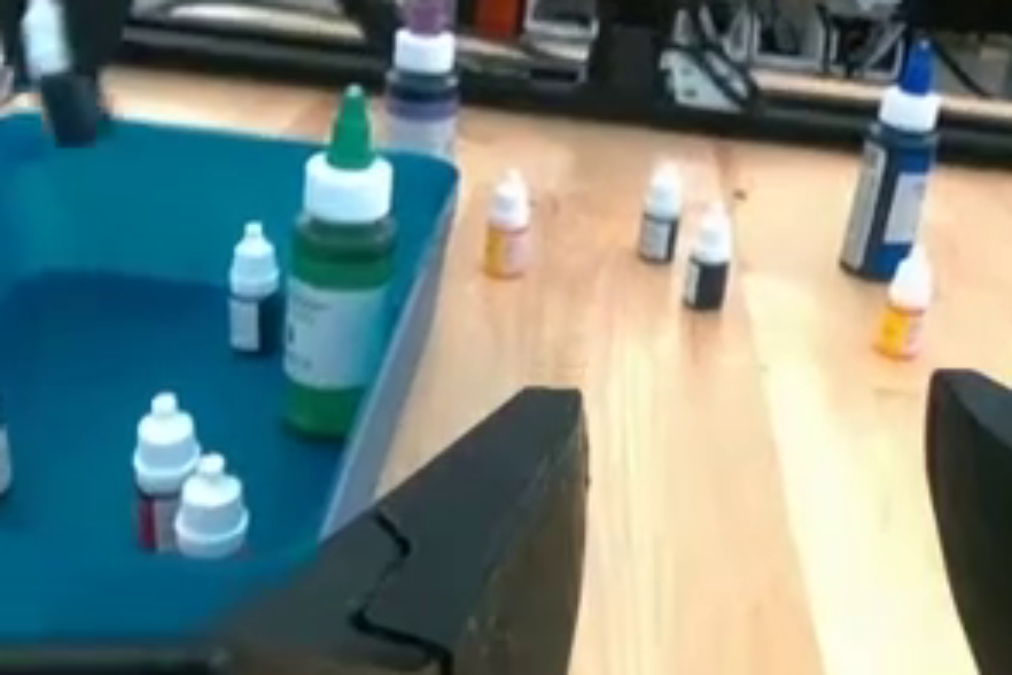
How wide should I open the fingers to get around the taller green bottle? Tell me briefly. Somewhere near 0.032m.
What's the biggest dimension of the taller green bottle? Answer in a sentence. That's around 0.115m.
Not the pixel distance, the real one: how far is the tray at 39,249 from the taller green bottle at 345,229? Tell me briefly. Somewhere around 0.184m.
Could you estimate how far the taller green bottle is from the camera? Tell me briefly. Roughly 0.348m.
